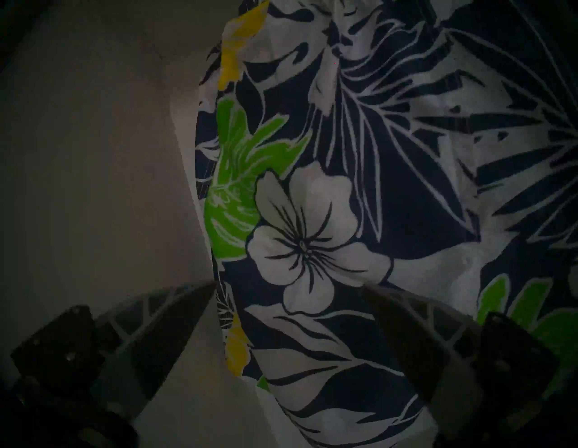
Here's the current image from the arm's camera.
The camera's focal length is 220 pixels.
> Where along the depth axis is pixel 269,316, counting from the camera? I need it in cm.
19 centimetres
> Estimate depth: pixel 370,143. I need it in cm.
14 centimetres
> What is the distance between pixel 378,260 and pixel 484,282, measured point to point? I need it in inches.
3 inches
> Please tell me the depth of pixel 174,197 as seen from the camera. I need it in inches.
12 inches
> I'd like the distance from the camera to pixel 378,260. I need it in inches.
6 inches
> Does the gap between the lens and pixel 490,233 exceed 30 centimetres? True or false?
false
